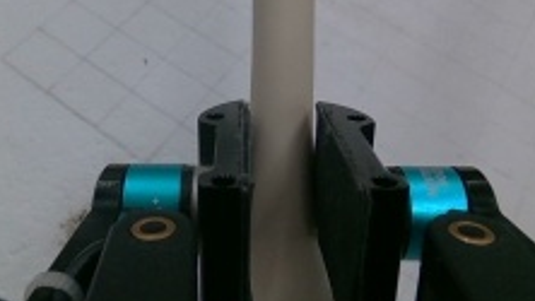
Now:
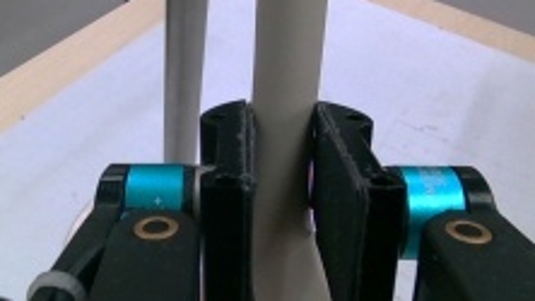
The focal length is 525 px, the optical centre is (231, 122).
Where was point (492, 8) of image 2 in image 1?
out of view
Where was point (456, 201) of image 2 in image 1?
on the gripper
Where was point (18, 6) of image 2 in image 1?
out of view
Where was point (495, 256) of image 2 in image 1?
on the gripper
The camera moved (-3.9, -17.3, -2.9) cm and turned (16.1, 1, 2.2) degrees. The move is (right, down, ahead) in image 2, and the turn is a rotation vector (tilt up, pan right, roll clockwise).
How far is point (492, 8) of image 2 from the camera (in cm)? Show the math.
Same point in image 1: out of view, so can't triangulate
Depth by eye ≈ 208.1 cm
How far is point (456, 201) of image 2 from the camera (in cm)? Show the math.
Same point in image 1: it moves with the camera, so can't triangulate
Depth by eye ≈ 7.7 cm
